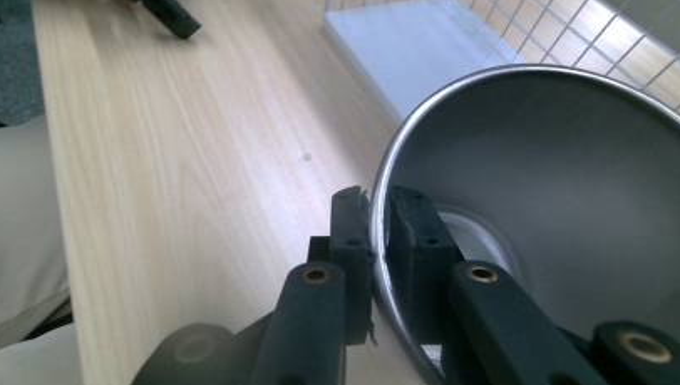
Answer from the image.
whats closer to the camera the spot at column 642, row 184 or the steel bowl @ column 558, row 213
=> The spot at column 642, row 184
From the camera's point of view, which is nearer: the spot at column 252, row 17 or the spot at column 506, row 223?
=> The spot at column 506, row 223
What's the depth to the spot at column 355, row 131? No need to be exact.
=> Roughly 11 inches
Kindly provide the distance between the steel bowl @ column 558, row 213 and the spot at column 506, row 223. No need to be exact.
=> Roughly 1 inch
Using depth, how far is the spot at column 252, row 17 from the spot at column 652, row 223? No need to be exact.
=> Roughly 13 inches
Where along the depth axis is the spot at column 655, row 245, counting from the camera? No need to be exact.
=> Roughly 5 inches
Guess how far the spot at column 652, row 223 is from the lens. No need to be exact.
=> Roughly 5 inches
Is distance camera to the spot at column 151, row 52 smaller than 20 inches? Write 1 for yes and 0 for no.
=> 1
